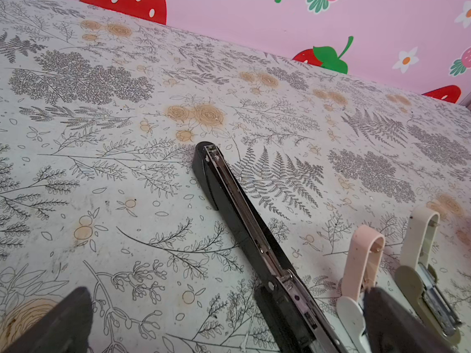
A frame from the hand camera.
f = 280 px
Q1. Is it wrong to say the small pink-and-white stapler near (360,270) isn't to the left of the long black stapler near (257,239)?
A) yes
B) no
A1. B

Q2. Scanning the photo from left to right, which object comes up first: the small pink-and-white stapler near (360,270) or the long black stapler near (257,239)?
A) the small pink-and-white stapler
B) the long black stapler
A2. B

